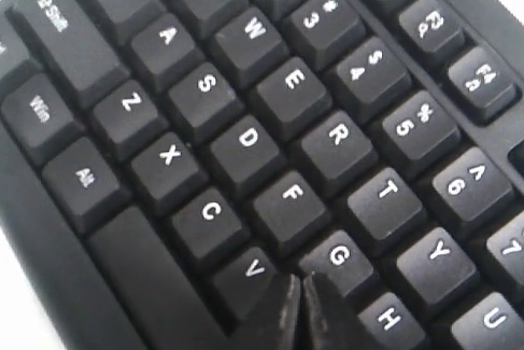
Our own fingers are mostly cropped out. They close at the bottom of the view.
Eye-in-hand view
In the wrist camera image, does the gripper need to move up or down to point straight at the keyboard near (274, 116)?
up
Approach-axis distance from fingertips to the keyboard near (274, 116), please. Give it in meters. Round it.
about 0.04 meters
